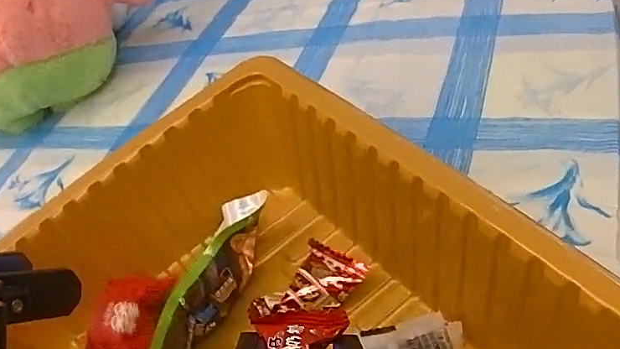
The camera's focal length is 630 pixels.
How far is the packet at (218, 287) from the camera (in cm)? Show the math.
True span ≈ 2.7 cm
Endpoints: (188, 269), (236, 298)
Span in the image = √((236 - 188)² + (298 - 269)²) = 56 px
Distance = focal length · true span / span in the image = 630 · 2.7 / 56 = 30.4 cm
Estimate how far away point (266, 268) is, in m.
0.317
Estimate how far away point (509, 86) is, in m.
0.354
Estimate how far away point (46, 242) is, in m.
0.307
